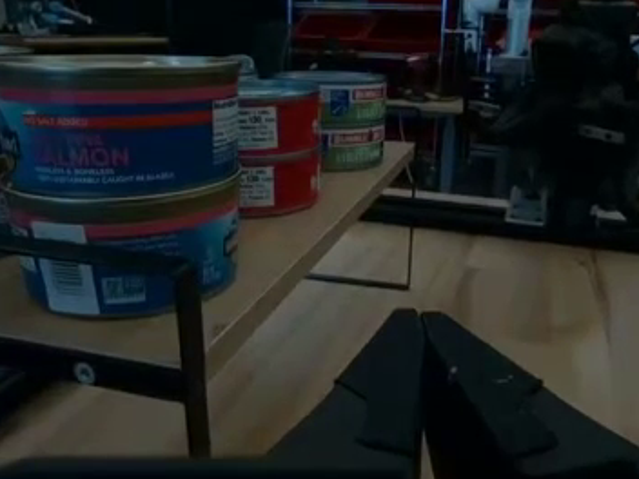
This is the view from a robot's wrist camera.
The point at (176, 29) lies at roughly 4121 millimeters from the camera.
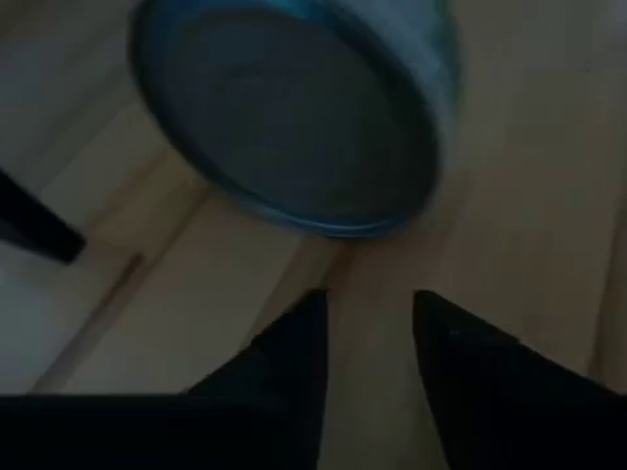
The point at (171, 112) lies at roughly 123 millimeters from the camera.
